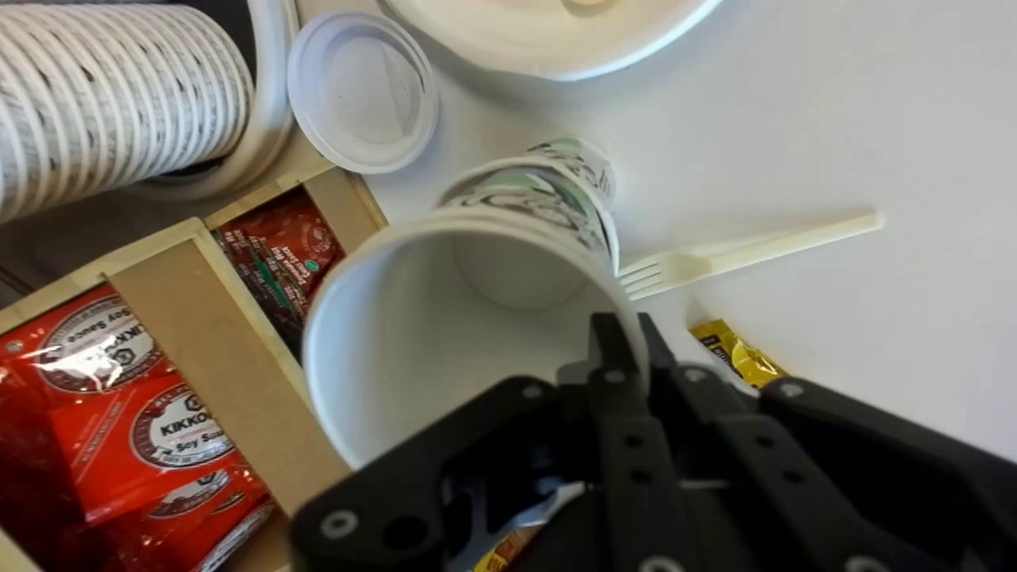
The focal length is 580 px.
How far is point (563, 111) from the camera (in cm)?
33.2
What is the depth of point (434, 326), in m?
0.210
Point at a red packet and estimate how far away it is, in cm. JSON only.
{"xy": [143, 439], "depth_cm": 24.3}
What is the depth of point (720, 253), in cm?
34.2
